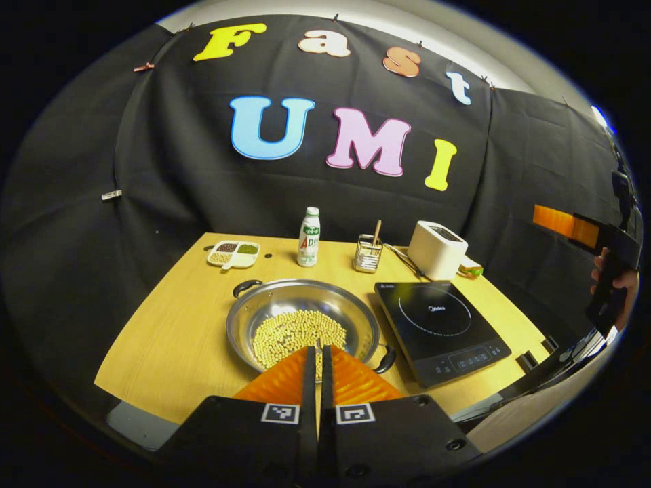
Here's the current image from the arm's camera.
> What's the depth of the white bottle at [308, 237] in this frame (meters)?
About 0.650 metres
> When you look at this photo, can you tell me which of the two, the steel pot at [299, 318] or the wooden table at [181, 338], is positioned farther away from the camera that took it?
The steel pot
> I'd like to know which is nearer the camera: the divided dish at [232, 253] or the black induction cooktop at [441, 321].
The black induction cooktop
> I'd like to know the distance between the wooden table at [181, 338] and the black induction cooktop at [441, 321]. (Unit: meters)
About 0.563 metres
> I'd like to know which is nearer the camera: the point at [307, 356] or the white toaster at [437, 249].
The point at [307, 356]
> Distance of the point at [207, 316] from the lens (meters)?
About 0.405 metres
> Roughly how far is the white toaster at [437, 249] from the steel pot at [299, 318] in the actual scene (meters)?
About 0.500 metres
